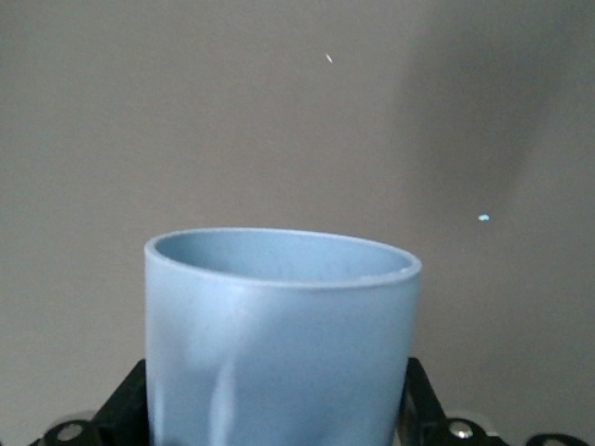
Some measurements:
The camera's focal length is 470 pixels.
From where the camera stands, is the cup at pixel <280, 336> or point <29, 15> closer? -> The cup at pixel <280, 336>.
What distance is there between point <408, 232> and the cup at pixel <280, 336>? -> 0.270 m.
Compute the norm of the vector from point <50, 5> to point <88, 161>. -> 0.116 m.
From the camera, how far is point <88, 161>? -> 0.369 m.
